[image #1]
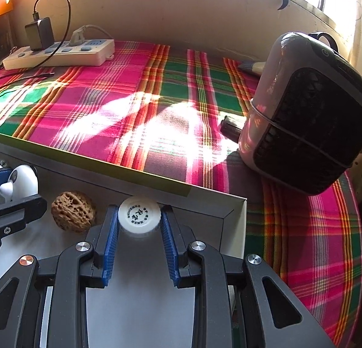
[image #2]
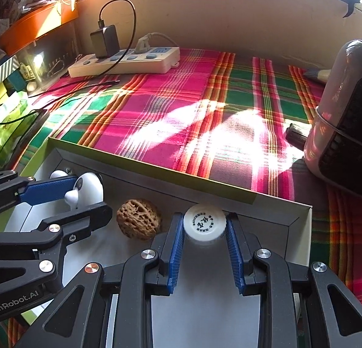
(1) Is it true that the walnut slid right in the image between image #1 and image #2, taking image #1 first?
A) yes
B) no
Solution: A
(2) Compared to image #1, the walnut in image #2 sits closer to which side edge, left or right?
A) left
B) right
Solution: B
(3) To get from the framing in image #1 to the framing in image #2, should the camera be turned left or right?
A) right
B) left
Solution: B
